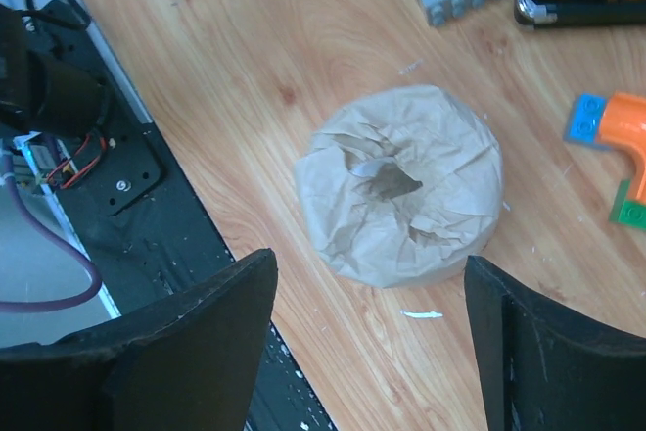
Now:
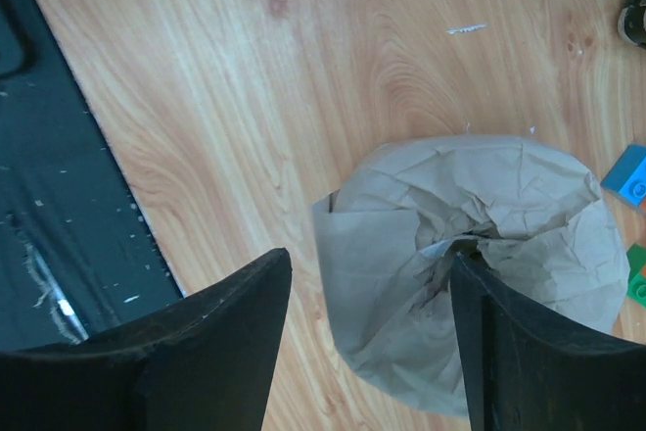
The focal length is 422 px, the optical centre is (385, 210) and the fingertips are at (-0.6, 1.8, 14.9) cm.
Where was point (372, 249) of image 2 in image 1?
[316, 179]
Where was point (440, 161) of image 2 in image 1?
[347, 114]
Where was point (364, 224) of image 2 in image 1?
[311, 163]
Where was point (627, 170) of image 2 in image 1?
[571, 118]
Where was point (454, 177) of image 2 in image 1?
[354, 119]
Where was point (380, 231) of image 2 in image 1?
[321, 165]
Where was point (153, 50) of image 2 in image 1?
[225, 147]
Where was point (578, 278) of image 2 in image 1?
[453, 154]
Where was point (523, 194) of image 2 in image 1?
[402, 117]
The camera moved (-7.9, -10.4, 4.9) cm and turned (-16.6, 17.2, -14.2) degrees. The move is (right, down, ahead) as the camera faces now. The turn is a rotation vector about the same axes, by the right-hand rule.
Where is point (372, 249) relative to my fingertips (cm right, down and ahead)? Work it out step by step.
Match in image 1: (316, 179)
Lens distortion: small
Corrected for the turn = (316, 179) rotated by (16.6, -17.2, 14.2) degrees = (193, 2)
Shift in y = 2 - 249 = -247 px
Pixels from centre = 2 - 210 = -208 px
Depth = (focal length * move down - pixels from centre * move ahead) / shift = (422 * (-10.4) - (-208) * 4.9) / (-247) = (-4388.8 - (-1019.2)) / (-247) = -3369.6 / (-247) = 13.6 cm
Right of the camera = (x - centre x) * depth / focal length = (372 - 385) * 13.6 / 422 = -0.4 cm
Down from the camera = (y - centre y) * depth / focal length = (249 - 210) * 13.6 / 422 = 1.3 cm
From the fingertips = (right, down, depth) - fingertips = (-0.4, 1.3, 13.6) - (-0.6, 1.8, 14.9) = (0.2, -0.5, -1.3) cm
Between the fingers? maybe
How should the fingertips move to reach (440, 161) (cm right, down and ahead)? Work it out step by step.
Match in image 1: (347, 114)
Lens distortion: small
Corrected for the turn = (347, 114) rotated by (16.6, -17.2, 14.2) degrees = (246, -66)
Shift in y = -66 - 161 = -227 px
Pixels from centre = -66 - 210 = -276 px
Depth = (focal length * move down - pixels from centre * move ahead) / shift = (422 * (-10.4) - (-276) * 4.9) / (-227) = (-4388.8 - (-1352.4)) / (-227) = -3036.4 / (-227) = 13.4 cm
Right of the camera = (x - centre x) * depth / focal length = (440 - 385) * 13.4 / 422 = 1.7 cm
Down from the camera = (y - centre y) * depth / focal length = (161 - 210) * 13.4 / 422 = -1.6 cm
From the fingertips = (right, down, depth) - fingertips = (1.7, -1.6, 13.4) - (-0.6, 1.8, 14.9) = (2.3, -3.4, -1.5) cm
Between the fingers? no
